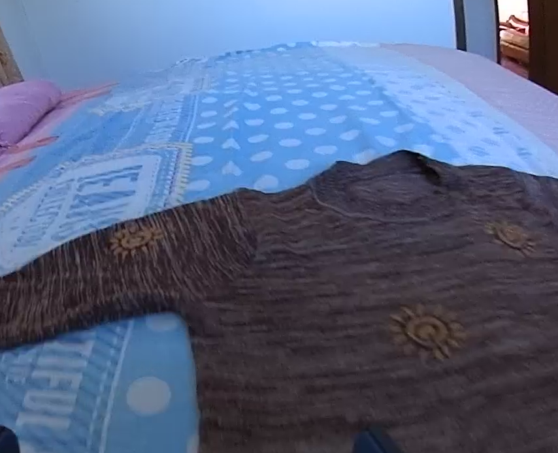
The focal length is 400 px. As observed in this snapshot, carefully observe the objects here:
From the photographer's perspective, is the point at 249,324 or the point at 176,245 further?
the point at 176,245

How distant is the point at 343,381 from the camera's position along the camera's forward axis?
0.772 ft

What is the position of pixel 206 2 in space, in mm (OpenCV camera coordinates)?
(-314, -1284, 1990)

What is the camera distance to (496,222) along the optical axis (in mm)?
357

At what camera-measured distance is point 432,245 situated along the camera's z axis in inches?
13.22

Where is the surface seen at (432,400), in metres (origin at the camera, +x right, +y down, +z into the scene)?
(0.100, 0.099, 0.217)

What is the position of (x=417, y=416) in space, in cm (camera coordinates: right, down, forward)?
(8.8, 10.6, 21.0)

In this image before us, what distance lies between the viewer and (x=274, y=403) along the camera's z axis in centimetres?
22.4

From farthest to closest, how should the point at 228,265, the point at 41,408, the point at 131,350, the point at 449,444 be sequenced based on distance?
the point at 228,265 > the point at 131,350 > the point at 41,408 > the point at 449,444

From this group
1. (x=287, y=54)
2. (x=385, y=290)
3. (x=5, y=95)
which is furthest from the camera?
(x=287, y=54)

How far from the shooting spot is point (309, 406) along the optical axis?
22.1 cm

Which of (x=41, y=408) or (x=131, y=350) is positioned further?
(x=131, y=350)

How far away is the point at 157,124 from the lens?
71.3 cm

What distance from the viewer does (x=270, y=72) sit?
3.270ft

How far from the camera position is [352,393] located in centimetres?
22.7

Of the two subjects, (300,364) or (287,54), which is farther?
(287,54)

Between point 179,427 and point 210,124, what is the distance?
1.796 feet

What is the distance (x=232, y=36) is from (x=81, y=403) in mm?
2245

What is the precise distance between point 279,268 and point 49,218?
1.081ft

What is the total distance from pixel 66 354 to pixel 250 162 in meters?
0.34

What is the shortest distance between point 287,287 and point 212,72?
0.95 m

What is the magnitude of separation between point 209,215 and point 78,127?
1.973ft

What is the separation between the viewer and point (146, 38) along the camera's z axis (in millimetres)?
2048
